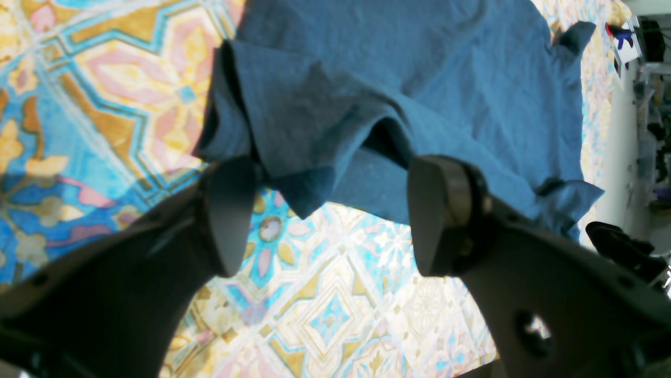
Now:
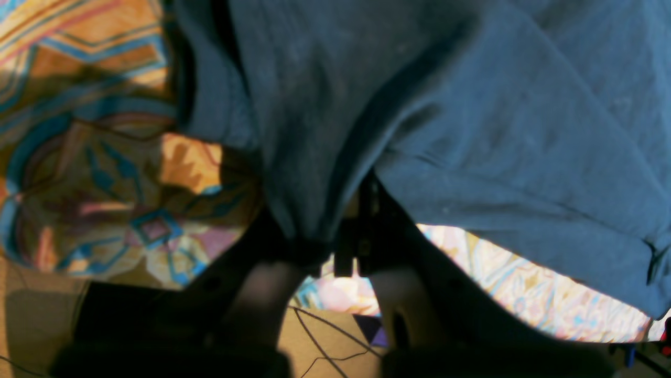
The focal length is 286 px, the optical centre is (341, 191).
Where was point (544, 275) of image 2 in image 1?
[384, 353]
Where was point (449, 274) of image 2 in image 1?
on the gripper
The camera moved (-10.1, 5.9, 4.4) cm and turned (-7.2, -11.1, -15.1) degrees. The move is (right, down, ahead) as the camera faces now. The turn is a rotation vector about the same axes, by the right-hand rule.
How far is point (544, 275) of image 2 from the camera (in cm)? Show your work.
Match in image 1: (384, 353)
Lens distortion: small
Corrected for the turn = (384, 353) rotated by (7.2, 11.1, 15.1) degrees = (399, 326)
Disparity in x = 399 − 544 = -145 px
Pixels from centre = 399 − 341 = 58 px
Depth = (focal length × move right − pixels from centre × move ahead) / disparity = (286 × (-10.1) − 58 × 4.4) / (-145) = (-2888.6 − 255.2) / (-145) = -3143.8 / (-145) = 21.7 cm
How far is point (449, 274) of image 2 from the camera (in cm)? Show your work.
Match in image 1: it moves with the camera, so can't triangulate
Depth by eye ≈ 6.6 cm
